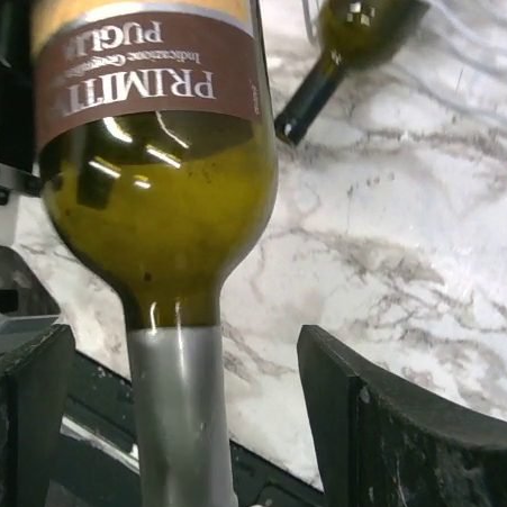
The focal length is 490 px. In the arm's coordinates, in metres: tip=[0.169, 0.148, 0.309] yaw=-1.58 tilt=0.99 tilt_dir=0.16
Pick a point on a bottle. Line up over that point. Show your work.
Bottle: pixel (365, 27)
Where the gripper would land: (188, 334)
Error right in the picture ≈ 0.074 m
Error up in the picture ≈ 0.227 m
Picture right, in the arm's axes = (cos(yaw), sin(yaw)) = (cos(-1.58), sin(-1.58)) = (-0.009, -1.000)
Picture up, in the arm's axes = (-sin(yaw), cos(yaw)) = (1.000, -0.009)
Move = error right × picture right + error up × picture up = 0.074 × (-0.009, -1.000) + 0.227 × (1.000, -0.009) = (0.226, -0.076) m
New position = tip + move = (0.169, 0.148) + (0.226, -0.076) = (0.395, 0.072) m
Distance to move = √(0.226² + (-0.076)²) = 0.238 m
Already lined up (within 0.02 m)? 0.238 ≥ 0.02, so no
